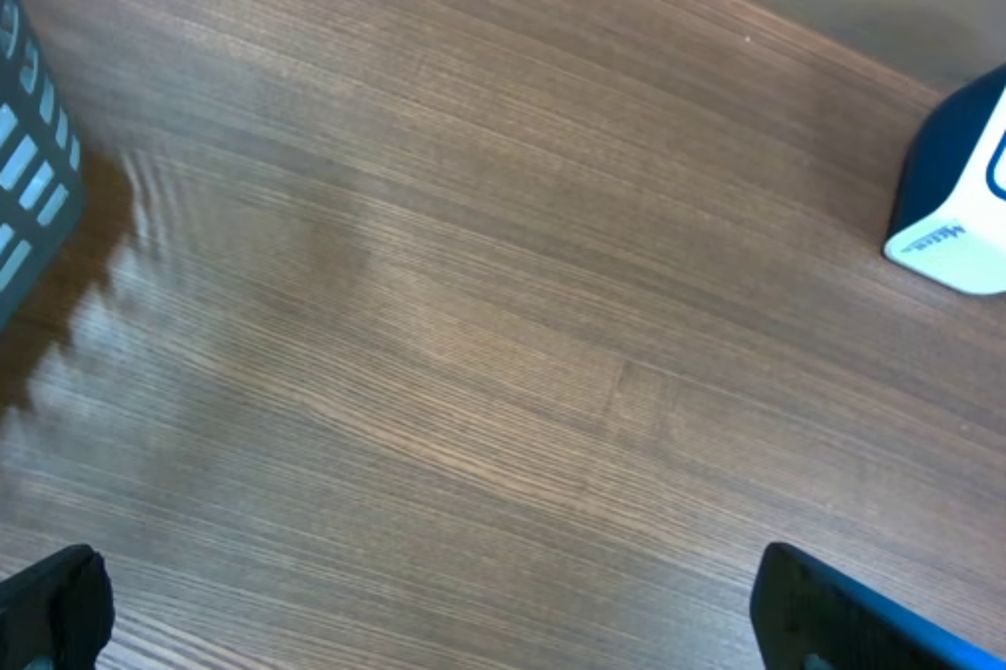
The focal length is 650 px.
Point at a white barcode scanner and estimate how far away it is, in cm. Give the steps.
Pixel: (981, 203)
Endpoints: (976, 82), (976, 293)
Apparent size = 293 - 82 = 211 px
Physical size: about 13.1 cm
Depth = focal length * physical size / apparent size = 650 * 13.1 / 211 = 40.4 cm
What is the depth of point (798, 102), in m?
0.437
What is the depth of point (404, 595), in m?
0.341
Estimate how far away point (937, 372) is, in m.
0.416
